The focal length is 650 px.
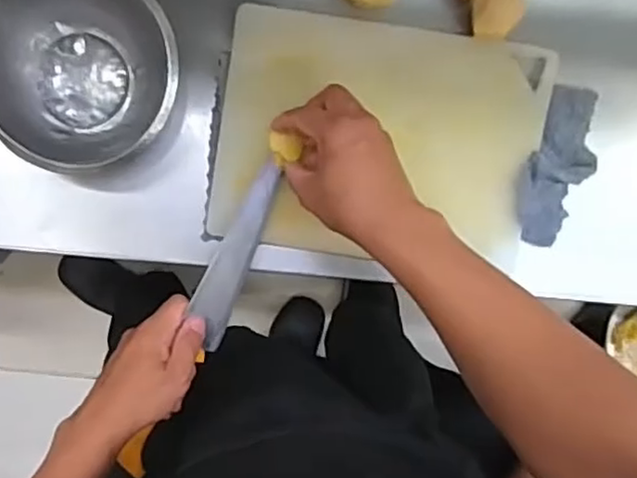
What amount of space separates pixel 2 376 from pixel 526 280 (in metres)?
1.187

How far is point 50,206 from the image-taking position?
61.3 centimetres

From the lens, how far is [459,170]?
653mm

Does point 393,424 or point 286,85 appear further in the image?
point 286,85

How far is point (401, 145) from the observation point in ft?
2.152

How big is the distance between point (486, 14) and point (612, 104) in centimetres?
34.3

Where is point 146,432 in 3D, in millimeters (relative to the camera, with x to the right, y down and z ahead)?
(-161, 180, 573)

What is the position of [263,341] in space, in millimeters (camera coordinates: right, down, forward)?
(-79, 143, 893)

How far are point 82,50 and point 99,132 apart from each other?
0.075 metres

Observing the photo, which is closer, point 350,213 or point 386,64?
point 350,213

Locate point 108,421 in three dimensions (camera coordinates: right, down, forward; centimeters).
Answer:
(-17.3, 15.0, 50.5)

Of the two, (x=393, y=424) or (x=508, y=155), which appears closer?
(x=393, y=424)

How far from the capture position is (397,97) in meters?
0.650

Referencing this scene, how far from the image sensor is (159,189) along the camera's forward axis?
626 mm

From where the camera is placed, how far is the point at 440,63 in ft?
2.113

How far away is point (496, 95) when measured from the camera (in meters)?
0.646

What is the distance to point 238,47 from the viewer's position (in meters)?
0.617

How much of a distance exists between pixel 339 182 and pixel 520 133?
20.3 cm

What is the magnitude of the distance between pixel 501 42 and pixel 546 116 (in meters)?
0.080

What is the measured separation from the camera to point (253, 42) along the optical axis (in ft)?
2.033

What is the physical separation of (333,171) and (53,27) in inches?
11.47
